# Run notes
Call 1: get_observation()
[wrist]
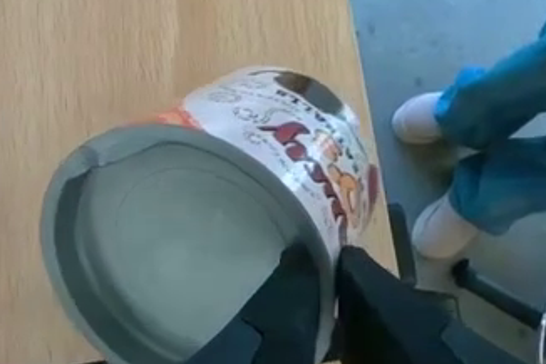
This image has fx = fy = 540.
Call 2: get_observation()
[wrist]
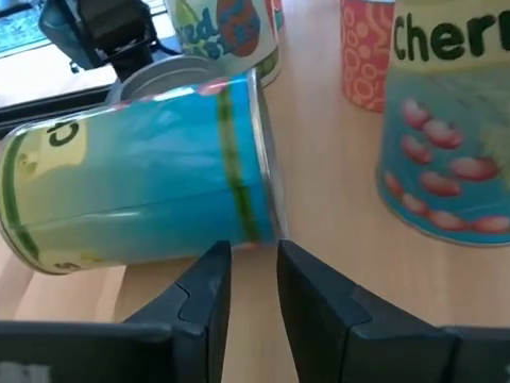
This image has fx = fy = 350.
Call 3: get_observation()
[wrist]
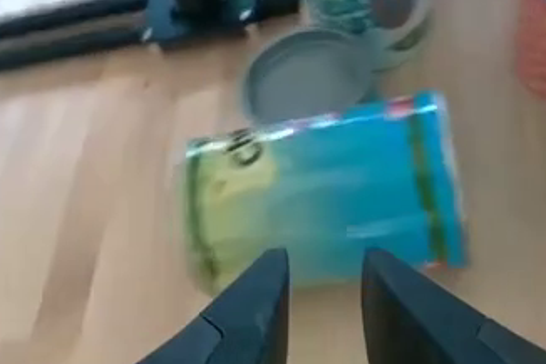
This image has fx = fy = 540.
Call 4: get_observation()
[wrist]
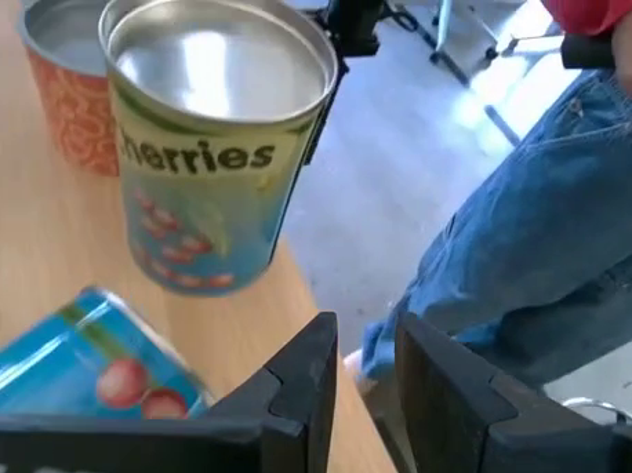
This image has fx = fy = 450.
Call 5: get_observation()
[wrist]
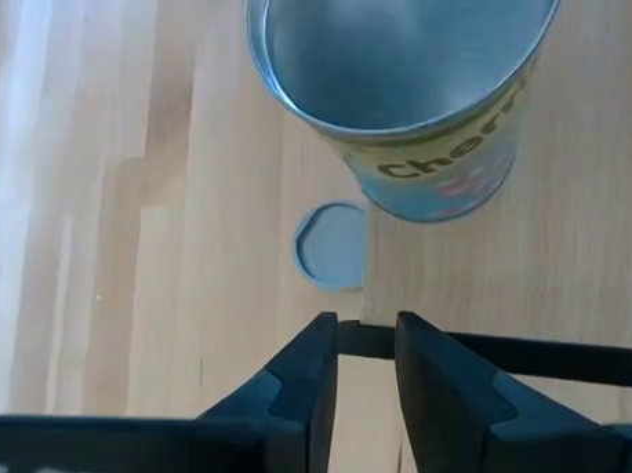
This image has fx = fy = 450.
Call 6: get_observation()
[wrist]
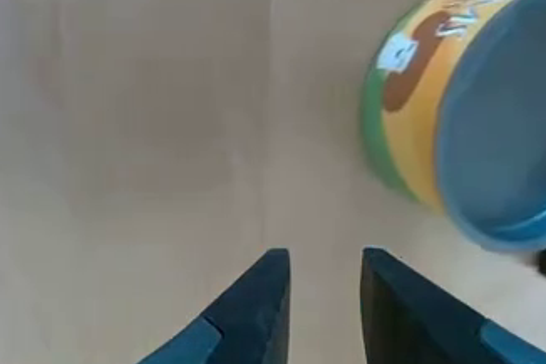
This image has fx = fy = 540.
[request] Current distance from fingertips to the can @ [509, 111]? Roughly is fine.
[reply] 6 cm
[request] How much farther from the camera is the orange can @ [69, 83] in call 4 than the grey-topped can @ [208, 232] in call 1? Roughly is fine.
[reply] 5 cm
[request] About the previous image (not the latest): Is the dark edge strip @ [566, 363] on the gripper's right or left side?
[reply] right
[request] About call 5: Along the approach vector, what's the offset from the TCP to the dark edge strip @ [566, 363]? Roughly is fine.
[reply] 2 cm
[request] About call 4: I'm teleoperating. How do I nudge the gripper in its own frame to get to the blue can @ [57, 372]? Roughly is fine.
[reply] 7 cm to the left, 1 cm down, 1 cm back
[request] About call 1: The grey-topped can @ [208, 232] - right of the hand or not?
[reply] no
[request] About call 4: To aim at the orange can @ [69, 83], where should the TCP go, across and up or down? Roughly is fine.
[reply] 11 cm to the left, 6 cm up
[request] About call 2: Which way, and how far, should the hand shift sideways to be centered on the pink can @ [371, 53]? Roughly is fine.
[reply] 6 cm to the right
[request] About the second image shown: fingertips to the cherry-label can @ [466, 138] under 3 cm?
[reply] no
